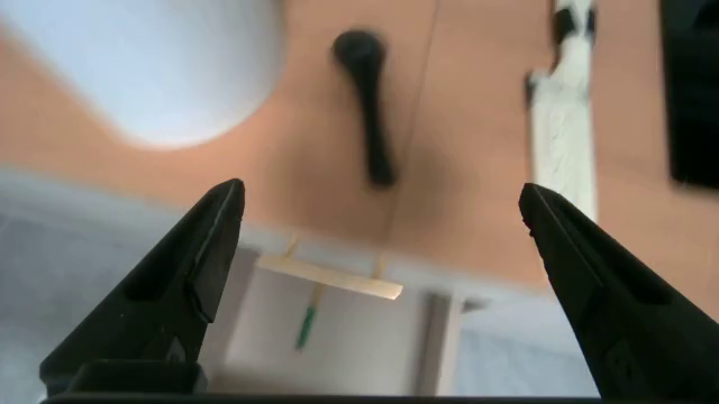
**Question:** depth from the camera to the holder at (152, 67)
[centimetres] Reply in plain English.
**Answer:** The range from the camera to the holder at (152, 67) is 19.8 cm.

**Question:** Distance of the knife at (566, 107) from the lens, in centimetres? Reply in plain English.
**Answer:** In camera coordinates, the knife at (566, 107) has a depth of 30.1 cm.

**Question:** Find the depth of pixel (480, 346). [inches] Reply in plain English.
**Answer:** The z-distance from the camera to pixel (480, 346) is 38.1 in.

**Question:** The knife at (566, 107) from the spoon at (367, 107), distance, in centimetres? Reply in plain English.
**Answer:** From the knife at (566, 107) to the spoon at (367, 107) it is 16.5 cm.

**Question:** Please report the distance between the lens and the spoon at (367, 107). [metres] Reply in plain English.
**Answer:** Looking through the camera, the spoon at (367, 107) is about 0.282 m away.

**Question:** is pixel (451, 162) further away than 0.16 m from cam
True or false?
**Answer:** True

